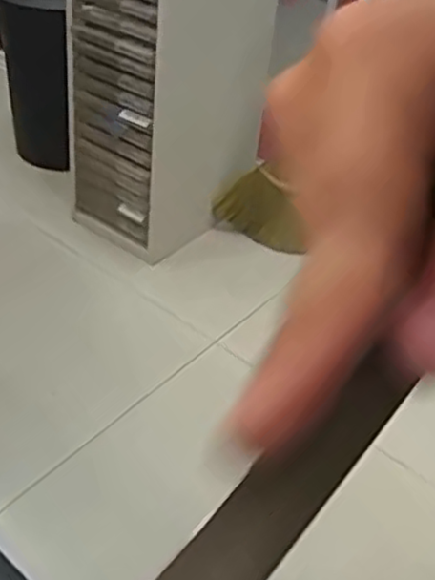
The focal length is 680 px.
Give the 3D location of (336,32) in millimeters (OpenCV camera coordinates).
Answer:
(24, -52, 134)

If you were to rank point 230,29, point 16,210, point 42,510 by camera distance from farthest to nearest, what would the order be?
1. point 16,210
2. point 230,29
3. point 42,510

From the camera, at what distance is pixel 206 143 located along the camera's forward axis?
1622mm

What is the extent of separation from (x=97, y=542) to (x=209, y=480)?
213 millimetres

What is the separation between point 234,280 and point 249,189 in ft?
0.778

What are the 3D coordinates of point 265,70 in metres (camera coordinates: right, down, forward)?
(0.123, -0.560, 1.688)

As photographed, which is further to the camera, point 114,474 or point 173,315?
point 173,315

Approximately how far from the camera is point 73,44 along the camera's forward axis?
1427 millimetres

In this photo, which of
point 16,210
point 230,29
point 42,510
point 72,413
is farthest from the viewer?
point 16,210

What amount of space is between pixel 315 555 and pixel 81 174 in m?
0.912

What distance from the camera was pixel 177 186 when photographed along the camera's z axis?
158.0 centimetres

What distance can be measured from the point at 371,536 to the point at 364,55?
1158mm

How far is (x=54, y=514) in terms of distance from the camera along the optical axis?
3.714ft

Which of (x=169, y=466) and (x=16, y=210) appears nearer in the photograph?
(x=169, y=466)

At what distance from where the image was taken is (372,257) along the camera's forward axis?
0.118 metres

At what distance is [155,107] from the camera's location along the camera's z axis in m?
1.419

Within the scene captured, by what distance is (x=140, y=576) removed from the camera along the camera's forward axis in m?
1.133

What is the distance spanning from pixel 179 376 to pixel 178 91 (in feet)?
2.006

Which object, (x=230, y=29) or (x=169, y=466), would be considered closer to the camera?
(x=169, y=466)

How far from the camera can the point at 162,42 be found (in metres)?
1.320

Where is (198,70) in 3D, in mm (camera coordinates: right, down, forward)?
(-42, -495, 1489)

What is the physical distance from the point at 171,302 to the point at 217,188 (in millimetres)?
323

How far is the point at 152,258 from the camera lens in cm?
161.6
